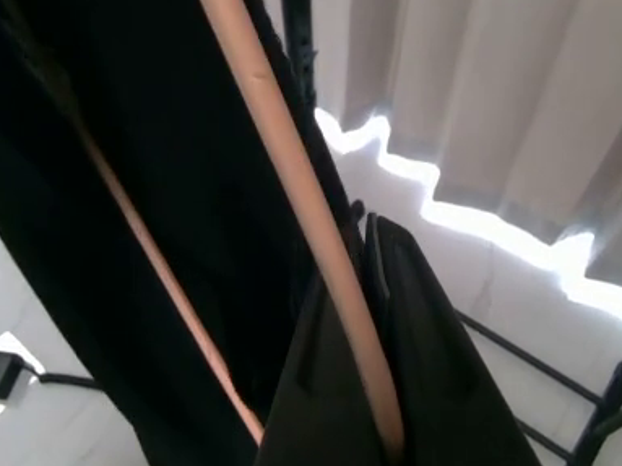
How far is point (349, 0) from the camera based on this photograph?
3.901ft

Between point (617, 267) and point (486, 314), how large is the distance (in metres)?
0.31

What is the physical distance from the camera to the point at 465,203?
1.34 metres

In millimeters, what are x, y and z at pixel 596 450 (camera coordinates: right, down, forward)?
(555, 423, 990)

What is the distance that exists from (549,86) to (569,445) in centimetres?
71.7

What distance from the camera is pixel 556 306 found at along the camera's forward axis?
3.874 ft

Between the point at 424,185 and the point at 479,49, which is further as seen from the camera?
the point at 424,185

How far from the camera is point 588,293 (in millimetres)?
1189

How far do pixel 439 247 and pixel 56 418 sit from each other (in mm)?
938

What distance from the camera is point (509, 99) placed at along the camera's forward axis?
3.667 feet

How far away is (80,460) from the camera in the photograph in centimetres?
103.1

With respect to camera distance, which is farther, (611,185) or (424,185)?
(424,185)

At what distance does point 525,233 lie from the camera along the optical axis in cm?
128.4

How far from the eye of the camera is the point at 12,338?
1185 millimetres

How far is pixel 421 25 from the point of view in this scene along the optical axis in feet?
3.83

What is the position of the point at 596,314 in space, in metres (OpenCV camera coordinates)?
(0.645, 0.184, 1.164)

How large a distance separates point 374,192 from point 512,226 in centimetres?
35.8

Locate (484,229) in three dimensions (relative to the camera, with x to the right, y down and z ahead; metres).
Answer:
(0.432, -0.008, 1.300)

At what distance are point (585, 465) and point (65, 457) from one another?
3.349ft

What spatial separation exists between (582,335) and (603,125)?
1.492ft

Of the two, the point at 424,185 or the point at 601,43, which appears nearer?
the point at 601,43
